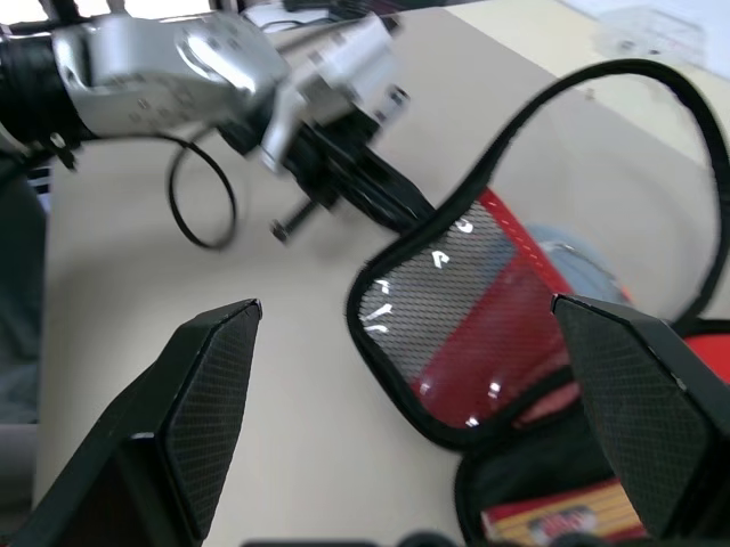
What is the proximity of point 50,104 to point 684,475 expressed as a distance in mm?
303

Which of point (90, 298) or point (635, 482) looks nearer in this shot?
point (635, 482)

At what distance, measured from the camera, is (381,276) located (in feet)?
0.846

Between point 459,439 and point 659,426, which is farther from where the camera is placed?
point 459,439

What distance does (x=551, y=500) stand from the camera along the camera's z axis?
21.9 centimetres

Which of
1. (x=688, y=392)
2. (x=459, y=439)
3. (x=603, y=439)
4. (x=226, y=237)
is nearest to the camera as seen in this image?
(x=688, y=392)

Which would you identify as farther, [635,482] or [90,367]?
[90,367]

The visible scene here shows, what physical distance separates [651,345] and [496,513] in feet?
0.589

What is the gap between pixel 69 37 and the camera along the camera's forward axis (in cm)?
23.3

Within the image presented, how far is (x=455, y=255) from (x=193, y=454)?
211 mm

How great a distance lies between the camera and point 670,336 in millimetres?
73

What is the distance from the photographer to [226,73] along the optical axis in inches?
9.89

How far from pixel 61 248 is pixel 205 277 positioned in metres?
0.126

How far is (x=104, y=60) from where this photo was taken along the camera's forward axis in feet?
0.765

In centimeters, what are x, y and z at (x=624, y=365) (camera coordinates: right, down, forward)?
(4.7, 1.6, 7.7)

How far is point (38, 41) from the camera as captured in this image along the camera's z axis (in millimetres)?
231

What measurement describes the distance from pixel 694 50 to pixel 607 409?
27.34 inches

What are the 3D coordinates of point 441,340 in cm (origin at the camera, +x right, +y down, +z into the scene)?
(4.9, 3.9, 25.8)

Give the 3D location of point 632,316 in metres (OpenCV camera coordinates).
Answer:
(0.050, 0.008, 0.080)

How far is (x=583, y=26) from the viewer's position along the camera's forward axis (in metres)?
0.688

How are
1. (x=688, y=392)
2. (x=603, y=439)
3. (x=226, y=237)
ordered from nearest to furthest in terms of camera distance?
(x=688, y=392), (x=603, y=439), (x=226, y=237)

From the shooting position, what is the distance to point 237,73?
0.827 feet

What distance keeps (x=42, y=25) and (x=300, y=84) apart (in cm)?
14.5
